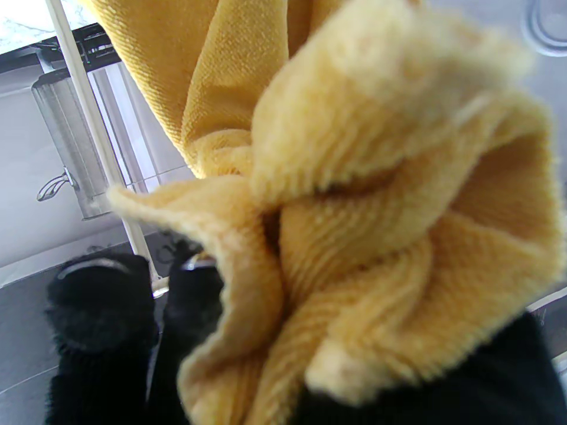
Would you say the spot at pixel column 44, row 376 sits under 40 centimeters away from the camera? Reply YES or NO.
NO
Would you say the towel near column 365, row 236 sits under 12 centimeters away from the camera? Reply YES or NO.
YES
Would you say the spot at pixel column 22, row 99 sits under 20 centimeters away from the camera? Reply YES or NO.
NO
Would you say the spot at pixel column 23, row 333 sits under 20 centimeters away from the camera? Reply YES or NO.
NO
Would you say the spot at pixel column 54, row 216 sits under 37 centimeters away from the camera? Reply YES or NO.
NO
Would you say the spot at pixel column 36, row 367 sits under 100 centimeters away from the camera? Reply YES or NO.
YES
